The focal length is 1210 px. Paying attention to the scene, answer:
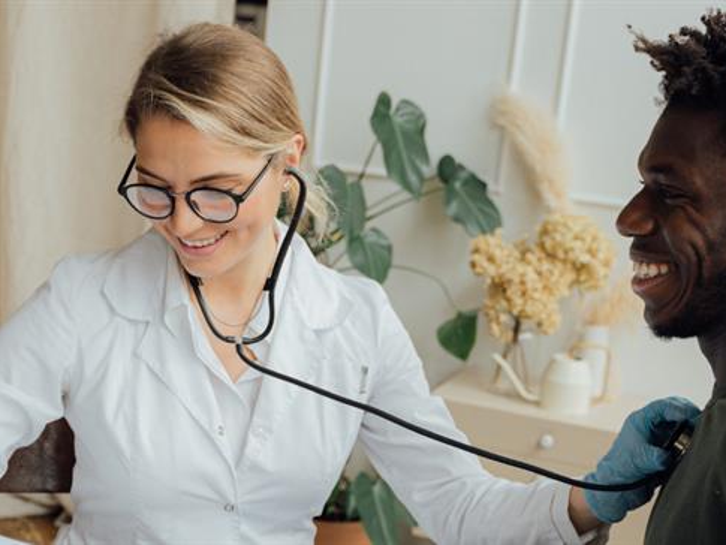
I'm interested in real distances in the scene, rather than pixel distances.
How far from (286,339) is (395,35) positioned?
1337 mm

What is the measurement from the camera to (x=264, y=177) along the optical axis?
4.53 feet

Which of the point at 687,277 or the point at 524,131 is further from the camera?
the point at 524,131

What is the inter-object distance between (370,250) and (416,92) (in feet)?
1.30

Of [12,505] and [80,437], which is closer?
[80,437]

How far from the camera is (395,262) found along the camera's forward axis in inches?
109

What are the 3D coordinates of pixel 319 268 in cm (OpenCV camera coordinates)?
(-6, 0, 159)

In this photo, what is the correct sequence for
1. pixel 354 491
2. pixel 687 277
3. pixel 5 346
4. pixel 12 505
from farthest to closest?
pixel 12 505, pixel 354 491, pixel 5 346, pixel 687 277

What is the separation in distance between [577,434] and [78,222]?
1.28 meters

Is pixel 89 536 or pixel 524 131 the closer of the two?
pixel 89 536

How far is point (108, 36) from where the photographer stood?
276cm

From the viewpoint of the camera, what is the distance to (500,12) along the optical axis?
2.59 metres

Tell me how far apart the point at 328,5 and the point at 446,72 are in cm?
31

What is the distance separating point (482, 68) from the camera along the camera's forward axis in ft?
8.59

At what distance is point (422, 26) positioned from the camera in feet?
8.68

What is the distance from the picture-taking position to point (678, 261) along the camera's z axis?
0.84 metres

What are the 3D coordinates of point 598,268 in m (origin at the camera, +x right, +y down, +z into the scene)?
(0.47, -0.01, 2.39)

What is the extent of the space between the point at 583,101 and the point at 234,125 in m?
1.36

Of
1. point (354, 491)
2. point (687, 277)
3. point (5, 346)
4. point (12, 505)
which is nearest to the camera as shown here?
point (687, 277)

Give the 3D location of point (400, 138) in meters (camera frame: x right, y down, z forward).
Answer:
(0.08, -0.28, 2.50)

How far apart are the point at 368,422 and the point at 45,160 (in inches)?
59.7

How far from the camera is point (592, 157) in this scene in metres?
2.57

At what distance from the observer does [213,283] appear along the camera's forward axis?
1528 mm
